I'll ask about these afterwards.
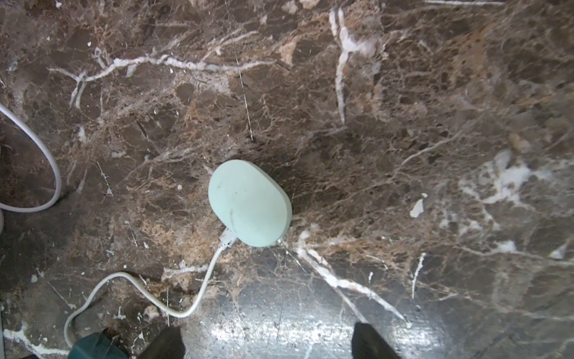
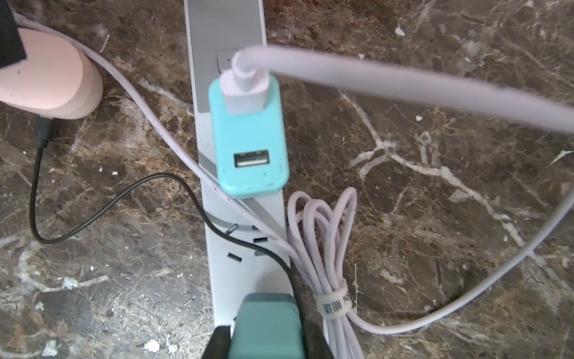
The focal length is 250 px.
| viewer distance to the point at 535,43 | 19 centimetres |
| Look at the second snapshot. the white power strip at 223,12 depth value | 14 centimetres |
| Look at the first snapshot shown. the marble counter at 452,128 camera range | 16 centimetres |
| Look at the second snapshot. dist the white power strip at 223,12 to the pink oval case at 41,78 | 10 centimetres |
